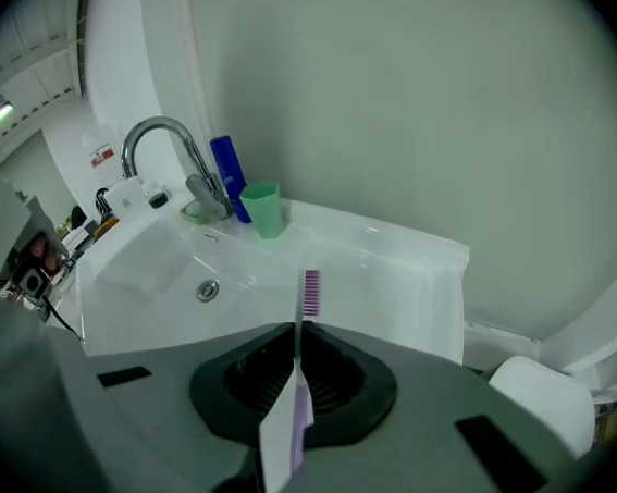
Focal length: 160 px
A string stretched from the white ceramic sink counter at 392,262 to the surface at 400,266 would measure 16 mm.
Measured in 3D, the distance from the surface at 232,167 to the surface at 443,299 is 405 mm.
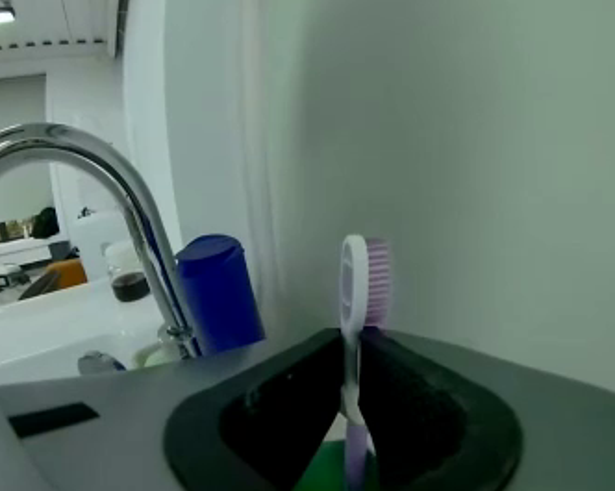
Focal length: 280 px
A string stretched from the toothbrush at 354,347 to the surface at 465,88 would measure 202 mm.
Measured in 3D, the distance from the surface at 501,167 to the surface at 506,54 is 85 mm.
